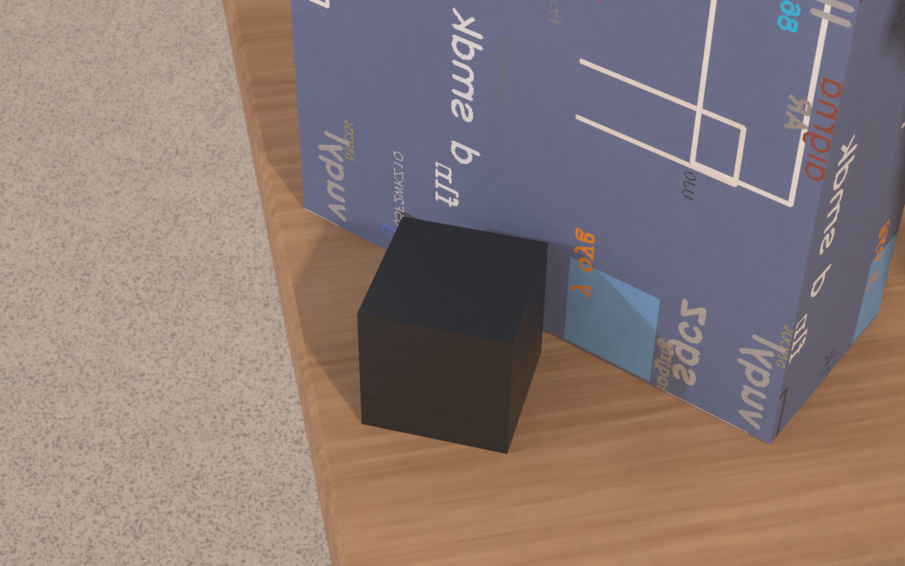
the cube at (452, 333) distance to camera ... 39.0 centimeters
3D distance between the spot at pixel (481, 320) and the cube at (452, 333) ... 0.8 centimeters
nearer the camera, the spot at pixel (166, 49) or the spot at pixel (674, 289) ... The spot at pixel (674, 289)
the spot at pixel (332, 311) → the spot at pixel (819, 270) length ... 13.9 centimeters
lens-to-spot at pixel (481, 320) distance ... 39.3 centimeters
